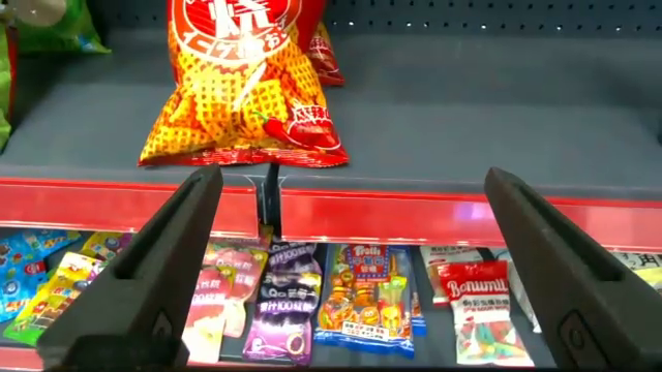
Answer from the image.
Input: The spot at pixel x=259, y=93 is how far from the camera? Round it. Reply in plain English.
Output: The spot at pixel x=259, y=93 has a depth from the camera of 23 cm.
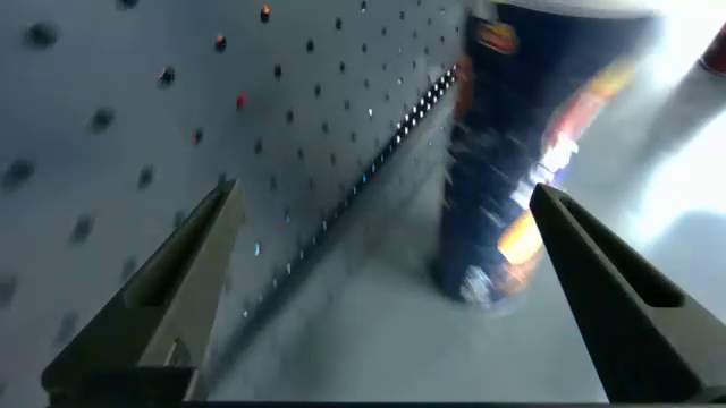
Input: The spot at pixel x=379, y=168 is how far from the camera? Round it. Reply in plain English.
Output: The spot at pixel x=379, y=168 has a depth from the camera of 29 cm.
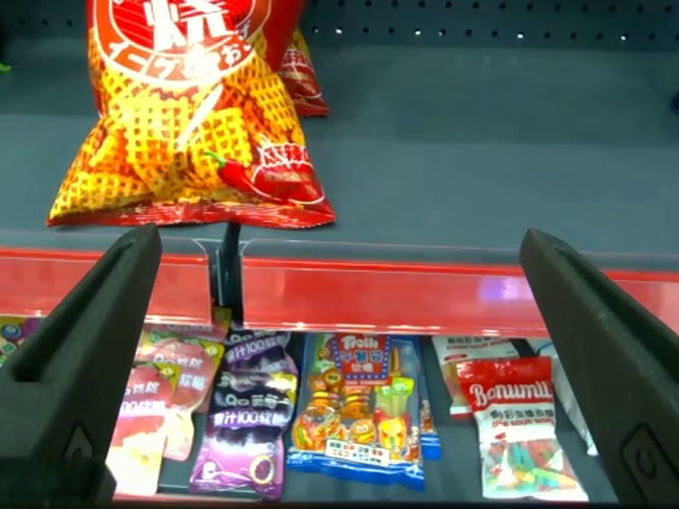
Input: The spot at pixel x=36, y=403 is how far from the camera? Round it. Reply in plain English.
Output: The spot at pixel x=36, y=403 has a depth from the camera of 7 cm.
